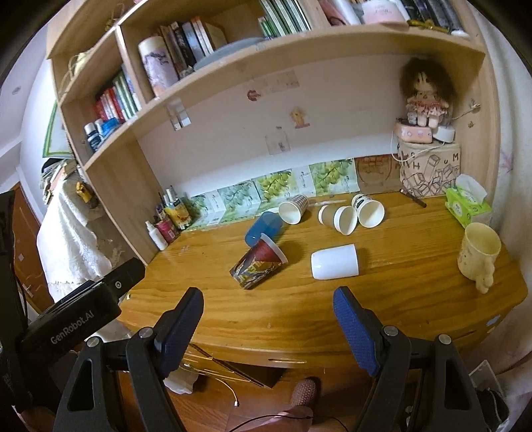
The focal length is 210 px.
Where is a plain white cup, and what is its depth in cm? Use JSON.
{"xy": [333, 263], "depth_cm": 37.0}
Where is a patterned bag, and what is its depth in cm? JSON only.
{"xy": [427, 173], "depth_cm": 43.2}
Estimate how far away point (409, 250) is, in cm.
37.4
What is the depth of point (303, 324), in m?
0.339
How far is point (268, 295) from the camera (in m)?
0.419
